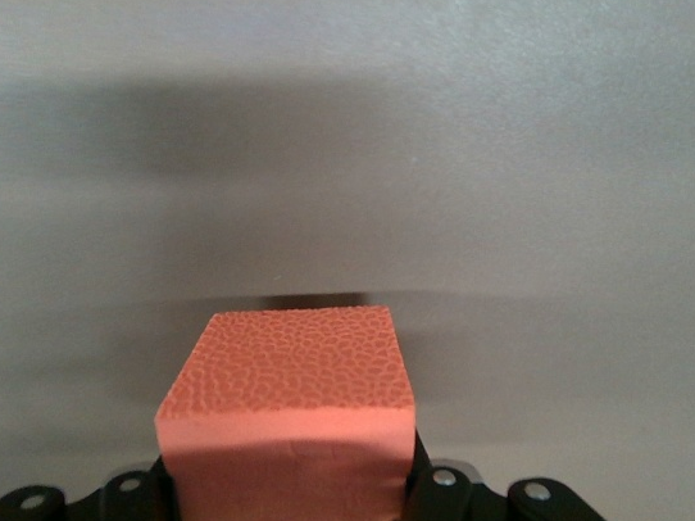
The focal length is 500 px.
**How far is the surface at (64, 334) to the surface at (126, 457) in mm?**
60 millimeters

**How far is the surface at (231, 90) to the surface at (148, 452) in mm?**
152 millimeters

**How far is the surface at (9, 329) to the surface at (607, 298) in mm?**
227 millimeters

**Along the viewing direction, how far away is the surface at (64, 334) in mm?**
188 millimeters

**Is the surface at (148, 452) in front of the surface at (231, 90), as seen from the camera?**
Nope

